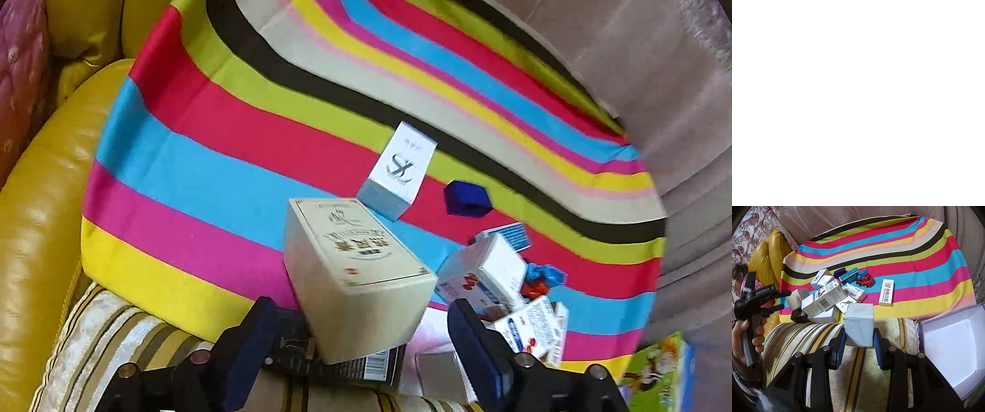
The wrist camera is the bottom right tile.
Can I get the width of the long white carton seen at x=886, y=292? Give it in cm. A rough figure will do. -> 3 centimeters.
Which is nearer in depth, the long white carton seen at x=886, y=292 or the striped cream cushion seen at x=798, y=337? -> The striped cream cushion.
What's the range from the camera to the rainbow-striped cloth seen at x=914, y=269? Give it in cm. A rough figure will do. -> 27 centimeters.
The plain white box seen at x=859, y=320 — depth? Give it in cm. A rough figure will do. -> 11 centimeters.
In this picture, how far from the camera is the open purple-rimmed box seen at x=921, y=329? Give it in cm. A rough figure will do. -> 17 centimeters.
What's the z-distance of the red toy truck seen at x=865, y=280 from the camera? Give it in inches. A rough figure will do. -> 11 inches.
